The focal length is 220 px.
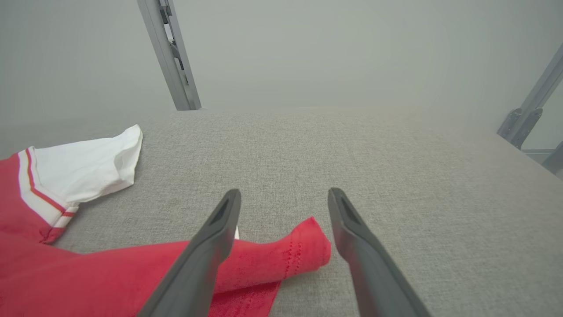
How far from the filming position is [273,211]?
171mm

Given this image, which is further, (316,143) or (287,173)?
(316,143)

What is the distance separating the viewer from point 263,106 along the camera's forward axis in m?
0.625

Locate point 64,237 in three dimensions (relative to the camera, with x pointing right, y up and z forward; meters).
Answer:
(-0.160, -0.045, 0.155)

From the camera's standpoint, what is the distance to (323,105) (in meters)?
0.623

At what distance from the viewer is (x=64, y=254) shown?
134 mm

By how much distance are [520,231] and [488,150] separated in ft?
0.406

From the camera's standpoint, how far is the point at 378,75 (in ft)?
1.845

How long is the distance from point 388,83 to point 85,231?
2.195 feet

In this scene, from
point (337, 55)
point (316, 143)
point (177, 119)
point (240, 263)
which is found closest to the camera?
point (240, 263)

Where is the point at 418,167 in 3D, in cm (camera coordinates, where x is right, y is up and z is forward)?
(13.7, 0.9, 21.4)

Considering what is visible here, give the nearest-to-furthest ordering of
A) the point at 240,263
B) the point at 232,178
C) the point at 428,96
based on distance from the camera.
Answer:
1. the point at 240,263
2. the point at 232,178
3. the point at 428,96

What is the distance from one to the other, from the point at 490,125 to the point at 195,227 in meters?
0.890

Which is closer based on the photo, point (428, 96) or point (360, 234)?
point (360, 234)

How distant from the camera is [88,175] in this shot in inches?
7.22

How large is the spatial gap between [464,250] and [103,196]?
28.6cm

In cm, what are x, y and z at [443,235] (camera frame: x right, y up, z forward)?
(11.9, -4.3, 15.6)

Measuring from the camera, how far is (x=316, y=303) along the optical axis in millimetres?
123

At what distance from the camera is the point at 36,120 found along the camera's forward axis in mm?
629

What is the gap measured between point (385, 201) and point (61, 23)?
0.760 metres

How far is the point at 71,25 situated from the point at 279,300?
2.400ft

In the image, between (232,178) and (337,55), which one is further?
(337,55)

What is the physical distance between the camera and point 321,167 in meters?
0.212
